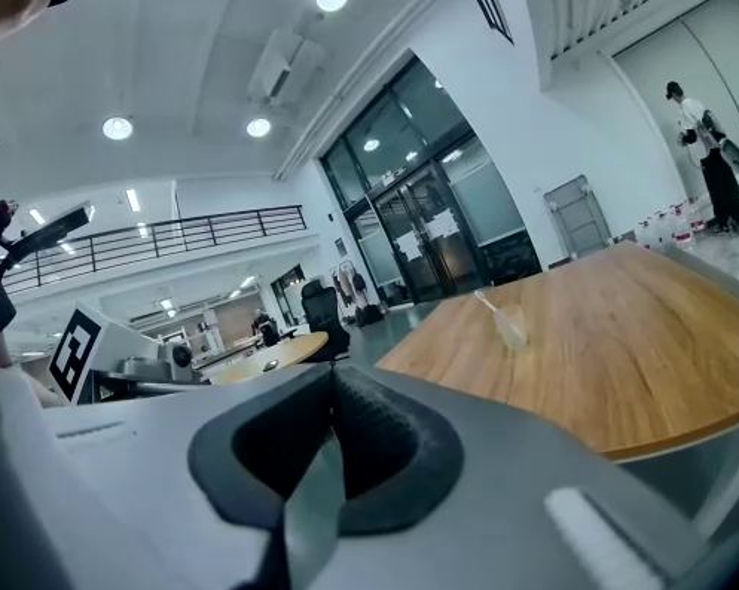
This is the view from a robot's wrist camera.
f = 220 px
Pick the farther one: the surface at x=475, y=257 or the toothbrush near x=498, y=315.
the surface at x=475, y=257
Work out which of the surface at x=472, y=183 and the surface at x=284, y=164 is closer to the camera.
the surface at x=472, y=183
What's the depth of the surface at x=491, y=187 in this frame?
10 ft
Need the closer of the surface at x=208, y=162 and the surface at x=144, y=167 to the camera.
the surface at x=144, y=167
depth from camera for the surface at x=379, y=225
15 ft
